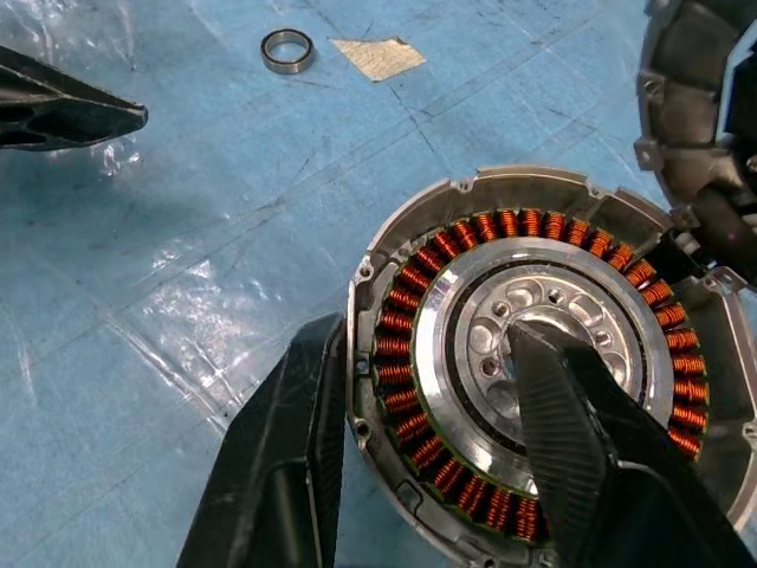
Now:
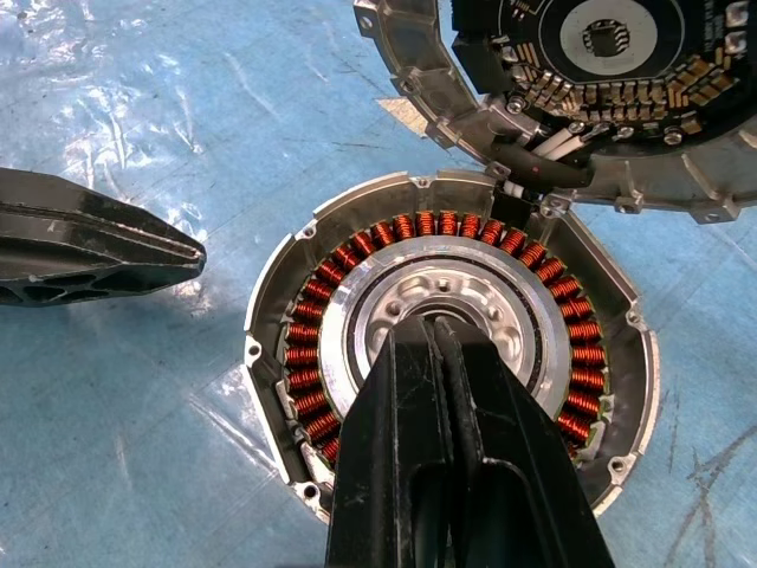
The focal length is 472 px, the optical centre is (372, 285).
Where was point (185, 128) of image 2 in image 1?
[125, 46]
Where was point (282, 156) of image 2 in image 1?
[227, 86]
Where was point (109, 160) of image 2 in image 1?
hidden
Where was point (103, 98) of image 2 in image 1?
[34, 3]
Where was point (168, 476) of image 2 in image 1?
[77, 394]
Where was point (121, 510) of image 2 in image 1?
[22, 426]
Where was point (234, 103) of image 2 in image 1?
[181, 26]
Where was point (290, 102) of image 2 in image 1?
[241, 32]
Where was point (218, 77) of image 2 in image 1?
out of view
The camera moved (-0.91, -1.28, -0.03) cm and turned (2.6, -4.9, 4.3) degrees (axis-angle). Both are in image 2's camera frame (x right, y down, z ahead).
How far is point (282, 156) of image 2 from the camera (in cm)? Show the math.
Same point in image 1: (227, 86)
Lens distortion: small
Corrected for the turn = (227, 86) rotated by (-2.6, 4.9, -4.3) degrees = (259, 124)
Shift in y = 124 - 156 = -32 px
Pixels from centre = 124 - 285 = -161 px
Depth = (focal length · move down - pixels from centre · move ahead) / shift = (472 · (-1.28) - (-161) · (-0.03)) / (-32) = (-604.16 - 4.83) / (-32) = -608.99 / (-32) = 19.0 cm
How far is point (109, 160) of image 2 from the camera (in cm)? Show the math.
Same point in image 1: hidden, so can't triangulate
Estimated depth ≈ 18.3 cm
